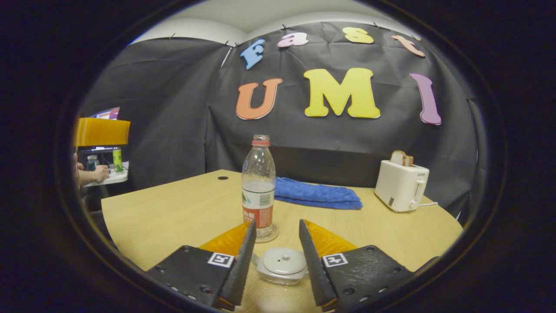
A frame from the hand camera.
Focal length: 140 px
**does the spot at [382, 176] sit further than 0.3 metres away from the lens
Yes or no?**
Yes

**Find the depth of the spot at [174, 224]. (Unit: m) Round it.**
Approximately 0.23 metres

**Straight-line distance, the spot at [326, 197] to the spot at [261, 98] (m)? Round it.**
Approximately 0.67 metres

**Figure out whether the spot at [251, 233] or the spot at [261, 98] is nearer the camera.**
The spot at [251, 233]

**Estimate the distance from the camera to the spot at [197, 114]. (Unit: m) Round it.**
Approximately 0.82 metres

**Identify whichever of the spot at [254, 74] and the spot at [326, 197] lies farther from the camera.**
The spot at [254, 74]

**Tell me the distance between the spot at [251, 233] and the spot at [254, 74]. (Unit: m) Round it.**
Approximately 1.00 metres

